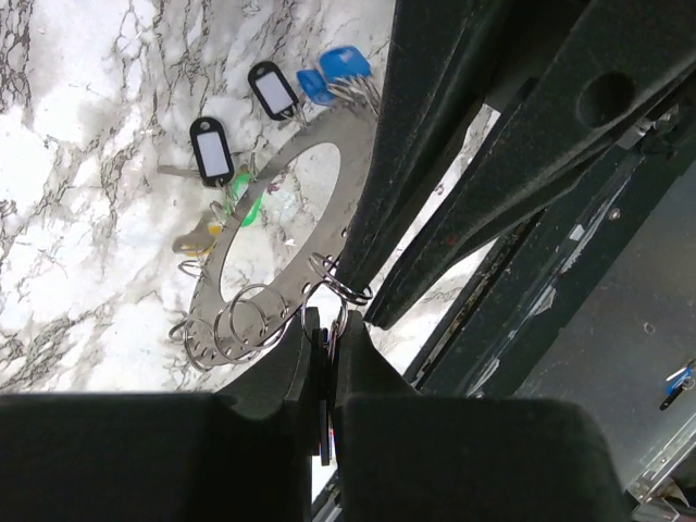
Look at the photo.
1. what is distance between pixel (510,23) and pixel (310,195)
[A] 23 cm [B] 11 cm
[A]
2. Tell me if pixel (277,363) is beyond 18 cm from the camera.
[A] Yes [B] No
[B]
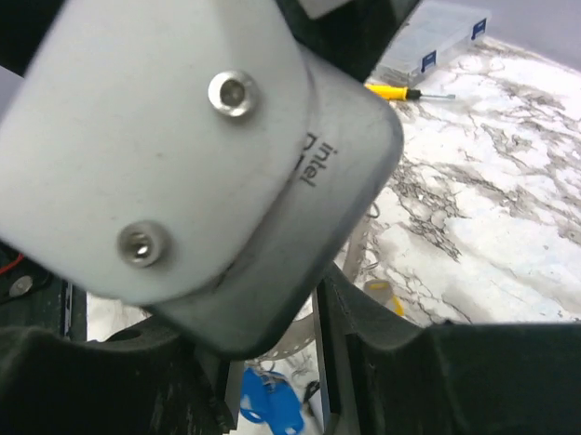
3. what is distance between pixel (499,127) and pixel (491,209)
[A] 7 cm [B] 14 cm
[B]
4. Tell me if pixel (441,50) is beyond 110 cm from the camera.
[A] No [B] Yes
[A]
